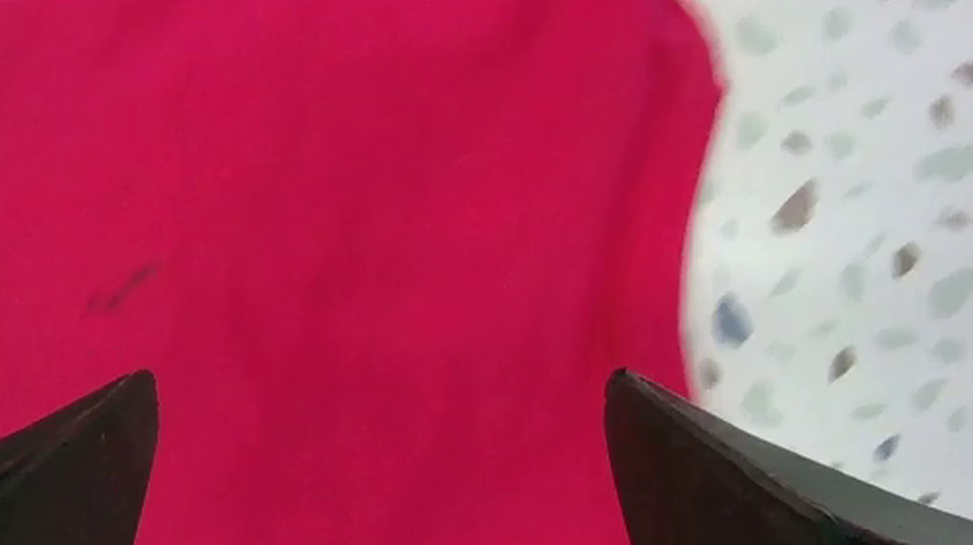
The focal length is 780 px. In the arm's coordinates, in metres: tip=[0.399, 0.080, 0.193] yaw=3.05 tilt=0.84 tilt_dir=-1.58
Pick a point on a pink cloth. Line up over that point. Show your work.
Pink cloth: pixel (306, 119)
Where the gripper would land: (426, 323)
Gap right in the image ≈ -0.049 m
Gap up in the image ≈ 0.085 m
Image right, in the arm's axes = (cos(yaw), sin(yaw)) = (cos(3.05), sin(3.05)) = (-0.996, 0.091)
Image up, in the arm's axes = (-sin(yaw), cos(yaw)) = (-0.091, -0.996)
Move = gap right * image right + gap up * image up = -0.049 * (-0.996, 0.091) + 0.085 * (-0.091, -0.996) = (0.041, -0.089) m
Goal = tip + move = (0.399, 0.080) + (0.041, -0.089) = (0.440, -0.009) m
Distance to move = sqrt(0.041^2 + (-0.089)^2) = 0.098 m
Already lined up (within 0.02 m)? 0.098 >= 0.02, so no
